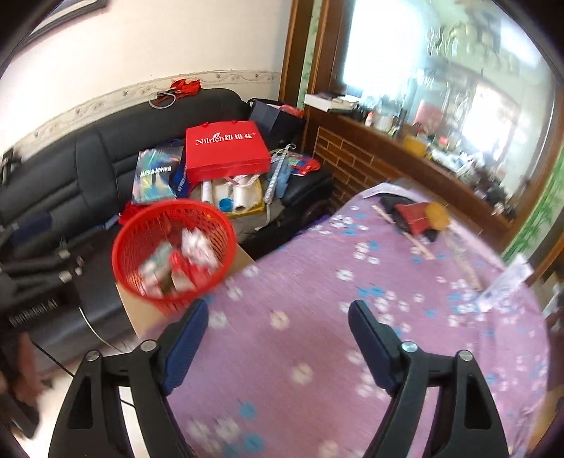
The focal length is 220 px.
depth check: the spot at pixel (402,289) beyond the spot at pixel (118,130)? (Y/N) Answer: N
Give a pixel on the purple floral tablecloth, and its distance along the optical axis in mm. Answer: (323,329), 278mm
The red packet at (416,214) and the spot at pixel (353,347): which of them is farther from the lens? Answer: I think the red packet at (416,214).
Could you estimate how far the spot at pixel (346,324) is from the camera? Answer: About 285mm from the camera.
